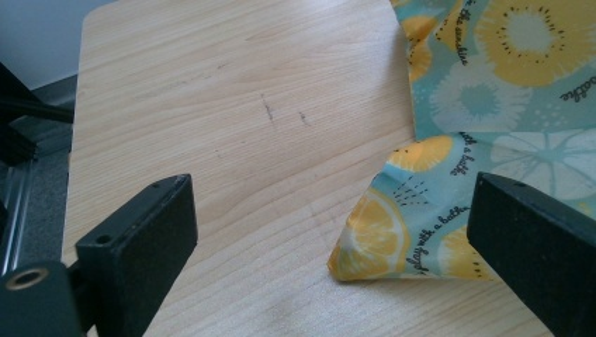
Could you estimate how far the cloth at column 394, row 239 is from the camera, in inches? About 5.2 in
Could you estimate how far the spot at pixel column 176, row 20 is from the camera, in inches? About 12.7 in
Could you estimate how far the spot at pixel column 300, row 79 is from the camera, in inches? About 9.4 in
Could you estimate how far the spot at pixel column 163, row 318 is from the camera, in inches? About 6.0 in
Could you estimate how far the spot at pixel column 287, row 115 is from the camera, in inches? About 8.6 in
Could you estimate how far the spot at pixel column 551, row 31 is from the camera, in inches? About 4.8 in
